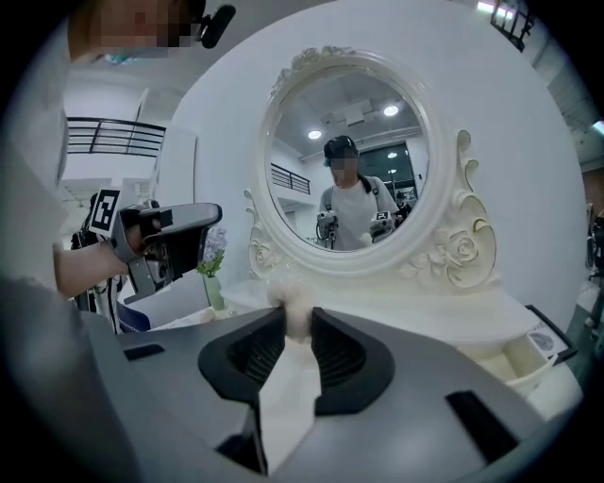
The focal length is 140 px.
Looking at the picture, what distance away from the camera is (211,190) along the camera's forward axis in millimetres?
675

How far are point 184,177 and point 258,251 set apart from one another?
88.1cm

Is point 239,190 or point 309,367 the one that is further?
point 239,190

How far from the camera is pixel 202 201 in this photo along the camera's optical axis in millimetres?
768

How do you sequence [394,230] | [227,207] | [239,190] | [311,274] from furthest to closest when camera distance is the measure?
[227,207] → [239,190] → [311,274] → [394,230]

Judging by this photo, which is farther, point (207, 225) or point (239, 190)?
point (239, 190)

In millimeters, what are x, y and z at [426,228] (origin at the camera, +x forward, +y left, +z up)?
(218, -226, 19)

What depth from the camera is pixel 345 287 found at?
32.2 cm

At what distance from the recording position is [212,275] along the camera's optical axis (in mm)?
470

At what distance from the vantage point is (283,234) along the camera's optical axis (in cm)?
39.1

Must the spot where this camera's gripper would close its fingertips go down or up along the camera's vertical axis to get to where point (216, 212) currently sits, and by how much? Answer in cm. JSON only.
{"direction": "up", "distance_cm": 8.7}

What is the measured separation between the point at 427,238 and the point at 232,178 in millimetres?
676

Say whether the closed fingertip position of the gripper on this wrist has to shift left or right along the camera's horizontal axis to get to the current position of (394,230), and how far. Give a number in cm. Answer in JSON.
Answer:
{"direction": "right", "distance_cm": 19.2}

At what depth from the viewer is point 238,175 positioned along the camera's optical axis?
1.695ft

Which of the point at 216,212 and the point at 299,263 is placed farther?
the point at 299,263

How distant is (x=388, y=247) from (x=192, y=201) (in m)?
1.140

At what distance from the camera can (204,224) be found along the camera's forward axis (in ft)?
0.539

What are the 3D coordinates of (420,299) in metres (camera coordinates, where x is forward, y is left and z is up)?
(0.226, -0.231, -0.121)

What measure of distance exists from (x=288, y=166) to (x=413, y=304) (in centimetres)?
49.1

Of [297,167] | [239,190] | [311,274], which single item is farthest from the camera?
[239,190]

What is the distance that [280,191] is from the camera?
1.468ft

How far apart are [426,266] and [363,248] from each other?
0.448 ft

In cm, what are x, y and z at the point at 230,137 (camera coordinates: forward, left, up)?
(54.0, 34.2, 47.4)

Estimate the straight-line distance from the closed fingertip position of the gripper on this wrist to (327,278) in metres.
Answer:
0.248

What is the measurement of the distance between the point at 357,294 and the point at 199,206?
339 mm

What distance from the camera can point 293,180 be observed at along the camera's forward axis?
42.7 centimetres

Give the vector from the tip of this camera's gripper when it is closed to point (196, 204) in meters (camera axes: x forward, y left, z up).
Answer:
(0.045, 0.127, 0.096)
